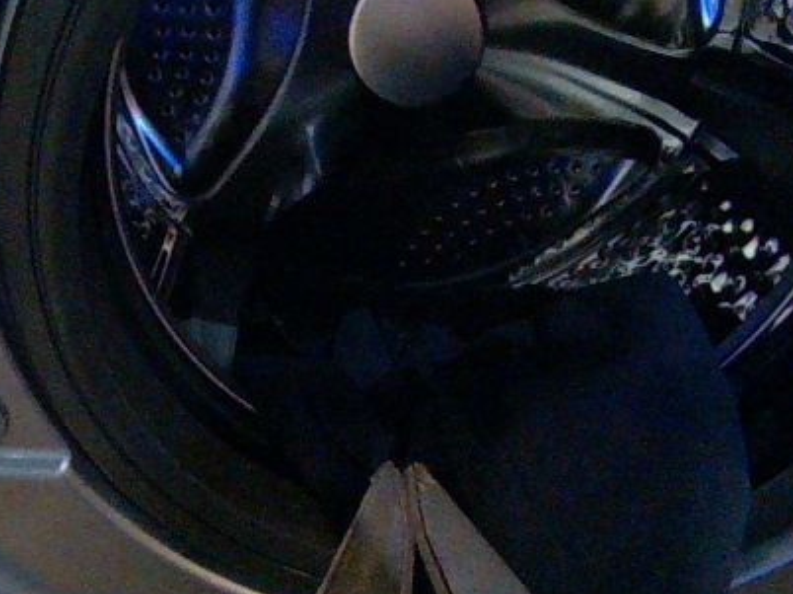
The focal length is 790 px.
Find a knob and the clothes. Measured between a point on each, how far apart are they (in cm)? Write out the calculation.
Knob: at (415, 36), depth ≈ 63.4 cm
Clothes: at (592, 452), depth ≈ 32.4 cm
Offset in the image plane ≈ 29.4 cm
Depth offset = 63.4 − 32.4 = 31.0 cm
Straight-line distance = √(offset in the image plane² + depth offset²) = √(29.4² + 31.0²) = 42.7 cm
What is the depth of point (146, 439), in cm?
29.4
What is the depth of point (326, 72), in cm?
65.2
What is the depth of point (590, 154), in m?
0.71
